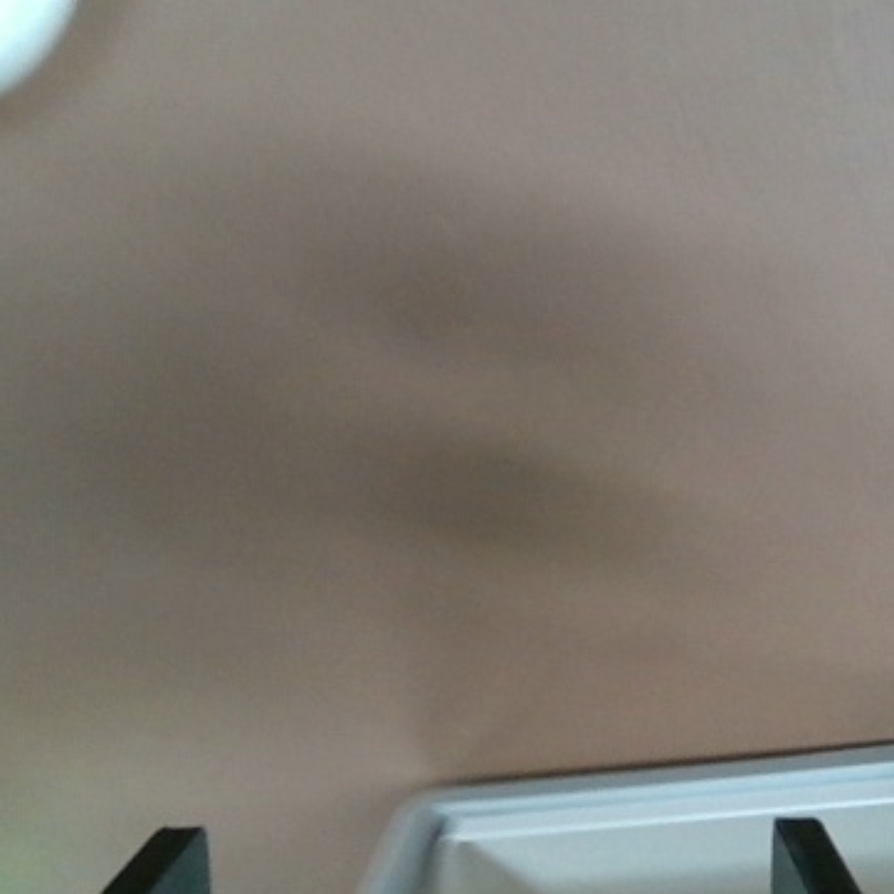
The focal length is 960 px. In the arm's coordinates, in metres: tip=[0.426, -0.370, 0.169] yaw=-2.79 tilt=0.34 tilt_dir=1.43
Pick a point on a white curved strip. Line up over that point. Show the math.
White curved strip: at (8, 20)
Where the gripper would land: (610, 470)
Error right in the image ~ -0.180 m
Error up in the image ~ 0.144 m
Image right, in the arm's axes = (cos(yaw), sin(yaw)) = (cos(-2.79), sin(-2.79)) = (-0.939, -0.344)
Image up, in the arm's axes = (-sin(yaw), cos(yaw)) = (0.344, -0.939)
Move = error right * image right + error up * image up = -0.180 * (-0.939, -0.344) + 0.144 * (0.344, -0.939) = (0.219, -0.073) m
New position = tip + move = (0.426, -0.370) + (0.219, -0.073) = (0.645, -0.443) m
Length of the move = sqrt(0.219**2 + (-0.073)**2) = 0.231 m
Lined up before moving (within 0.02 m)? 0.231 >= 0.02, so no
